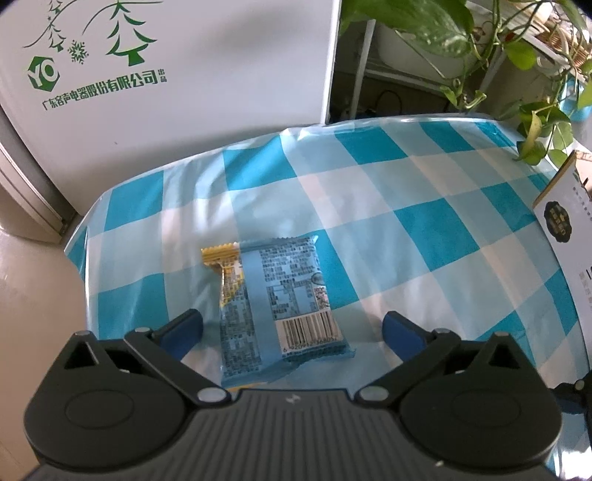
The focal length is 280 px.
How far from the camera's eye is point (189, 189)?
0.206m

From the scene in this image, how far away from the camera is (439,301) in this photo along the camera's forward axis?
15.7 centimetres

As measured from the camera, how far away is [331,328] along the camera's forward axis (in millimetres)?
146

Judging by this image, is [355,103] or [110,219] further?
[355,103]

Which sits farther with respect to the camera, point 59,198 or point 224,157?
point 59,198

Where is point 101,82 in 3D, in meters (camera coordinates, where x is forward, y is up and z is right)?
(0.205, 0.181, -0.208)

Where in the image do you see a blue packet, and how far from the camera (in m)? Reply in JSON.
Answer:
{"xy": [281, 307], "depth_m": 0.153}

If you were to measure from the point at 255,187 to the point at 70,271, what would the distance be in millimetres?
536

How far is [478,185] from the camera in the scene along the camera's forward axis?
0.725 feet

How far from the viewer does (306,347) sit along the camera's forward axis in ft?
0.455

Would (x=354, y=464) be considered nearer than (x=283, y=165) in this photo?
Yes

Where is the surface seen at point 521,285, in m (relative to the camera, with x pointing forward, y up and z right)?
(0.162, -0.030, 0.182)

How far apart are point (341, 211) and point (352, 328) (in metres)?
0.086

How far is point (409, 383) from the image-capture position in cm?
6.2

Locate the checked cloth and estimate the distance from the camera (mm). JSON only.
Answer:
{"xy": [425, 229], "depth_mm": 188}

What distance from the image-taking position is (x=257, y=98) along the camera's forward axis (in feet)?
0.754

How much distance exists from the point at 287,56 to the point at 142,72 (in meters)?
0.145

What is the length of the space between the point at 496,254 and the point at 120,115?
0.406m

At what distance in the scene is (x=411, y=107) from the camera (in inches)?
24.01
